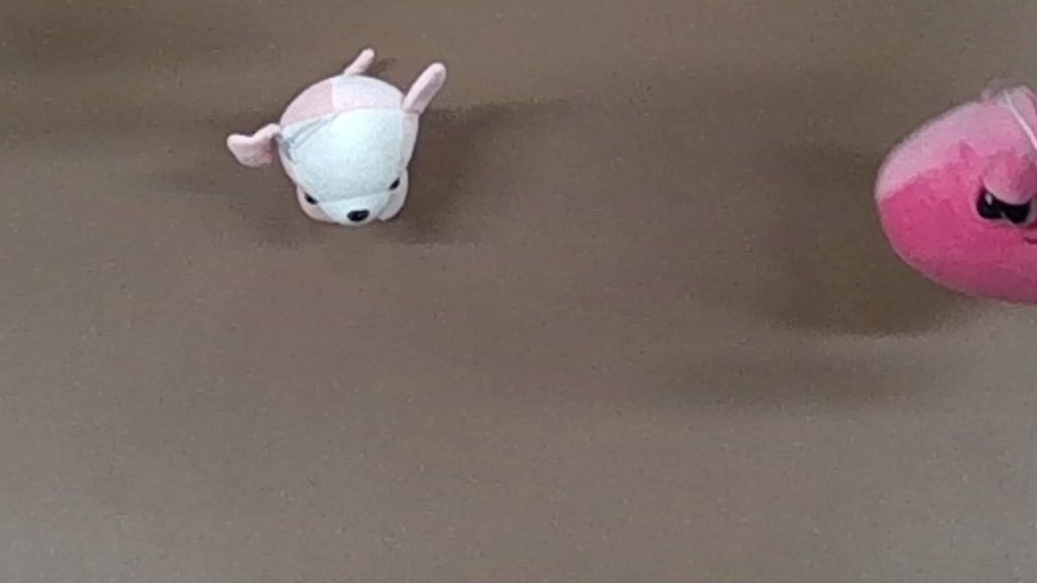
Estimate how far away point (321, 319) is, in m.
1.09
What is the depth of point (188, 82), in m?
1.16
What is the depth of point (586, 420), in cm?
105.0
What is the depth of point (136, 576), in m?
1.01
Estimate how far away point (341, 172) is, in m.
0.95
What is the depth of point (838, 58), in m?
1.16
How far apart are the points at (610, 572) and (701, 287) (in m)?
0.24
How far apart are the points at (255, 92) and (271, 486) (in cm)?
33.8
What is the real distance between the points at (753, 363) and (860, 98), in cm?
25.8
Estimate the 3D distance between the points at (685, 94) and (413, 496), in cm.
41.2
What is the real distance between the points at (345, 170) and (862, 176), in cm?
45.5
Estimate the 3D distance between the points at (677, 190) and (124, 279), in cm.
47.3
